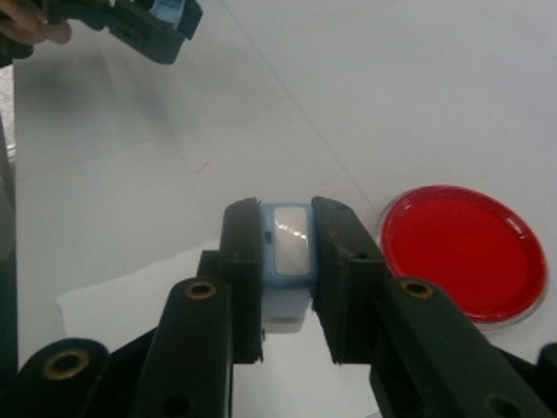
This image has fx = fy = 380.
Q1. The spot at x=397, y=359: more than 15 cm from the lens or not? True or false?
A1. false

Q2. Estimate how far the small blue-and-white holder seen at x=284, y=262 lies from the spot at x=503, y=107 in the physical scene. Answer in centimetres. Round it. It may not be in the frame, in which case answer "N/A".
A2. 25

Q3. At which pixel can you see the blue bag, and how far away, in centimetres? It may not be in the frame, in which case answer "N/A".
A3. N/A

